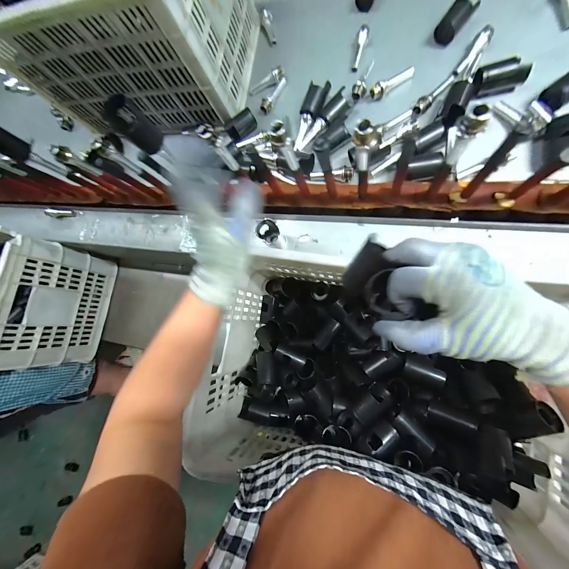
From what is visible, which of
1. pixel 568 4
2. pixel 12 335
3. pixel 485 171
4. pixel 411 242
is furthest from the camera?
pixel 12 335

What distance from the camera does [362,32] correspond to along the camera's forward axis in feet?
1.526

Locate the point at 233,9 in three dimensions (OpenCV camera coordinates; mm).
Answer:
(-98, -523, 461)

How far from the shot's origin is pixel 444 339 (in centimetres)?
18.9

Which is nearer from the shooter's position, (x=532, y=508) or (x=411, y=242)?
(x=411, y=242)

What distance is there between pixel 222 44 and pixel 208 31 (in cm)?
4.3

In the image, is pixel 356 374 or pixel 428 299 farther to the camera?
pixel 356 374

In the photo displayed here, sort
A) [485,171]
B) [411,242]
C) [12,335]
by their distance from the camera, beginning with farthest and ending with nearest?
[12,335] > [485,171] > [411,242]

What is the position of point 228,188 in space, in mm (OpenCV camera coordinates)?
(-57, -98, 247)

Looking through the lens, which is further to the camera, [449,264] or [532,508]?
[532,508]

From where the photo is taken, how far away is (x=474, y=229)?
40.2cm

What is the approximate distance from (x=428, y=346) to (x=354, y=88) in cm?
50.1

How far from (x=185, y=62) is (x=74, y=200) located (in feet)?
1.565

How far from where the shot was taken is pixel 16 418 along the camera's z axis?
2.167 feet

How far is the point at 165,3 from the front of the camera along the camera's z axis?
1.068 ft

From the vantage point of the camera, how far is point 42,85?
1.705 feet

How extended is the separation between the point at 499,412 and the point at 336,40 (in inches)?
29.57

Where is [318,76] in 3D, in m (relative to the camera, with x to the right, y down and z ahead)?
(0.070, -0.433, 0.505)

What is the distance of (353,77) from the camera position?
0.488 metres

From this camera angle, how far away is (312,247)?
18.51 inches

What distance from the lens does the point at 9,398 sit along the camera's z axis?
2.066ft

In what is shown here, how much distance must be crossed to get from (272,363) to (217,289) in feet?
0.896

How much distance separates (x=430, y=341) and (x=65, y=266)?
2.795 ft
